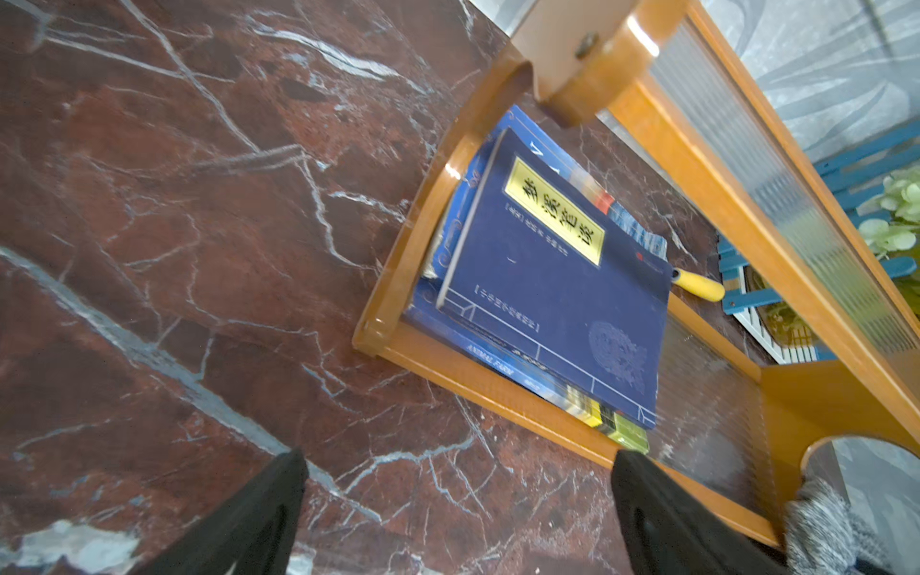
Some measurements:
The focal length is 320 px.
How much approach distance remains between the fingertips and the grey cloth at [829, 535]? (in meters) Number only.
0.111
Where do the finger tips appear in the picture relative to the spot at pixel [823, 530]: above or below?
above
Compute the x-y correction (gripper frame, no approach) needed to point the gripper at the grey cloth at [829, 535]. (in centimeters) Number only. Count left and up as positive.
[-35.6, -25.1]
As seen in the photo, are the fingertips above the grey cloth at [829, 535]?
yes
